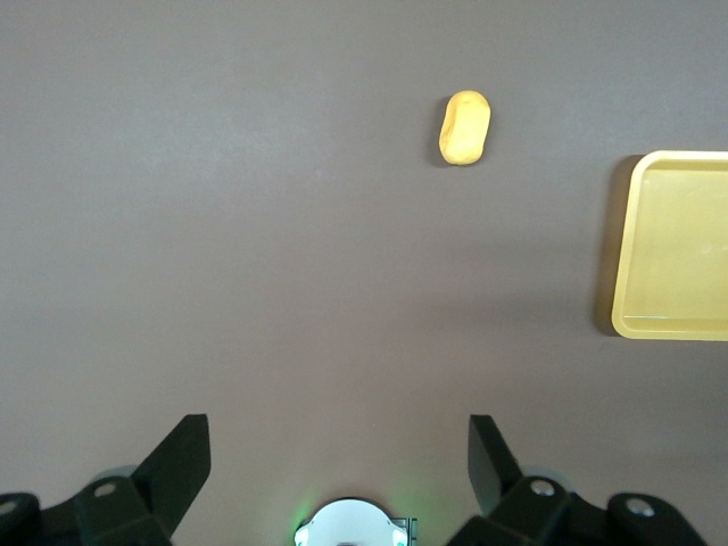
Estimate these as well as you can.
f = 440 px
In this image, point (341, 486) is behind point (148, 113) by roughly 10 centimeters.
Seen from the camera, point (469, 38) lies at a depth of 57 centimeters.
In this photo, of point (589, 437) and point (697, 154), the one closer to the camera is point (697, 154).
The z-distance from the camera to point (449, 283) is 63 centimeters.
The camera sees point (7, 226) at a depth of 64 centimeters.
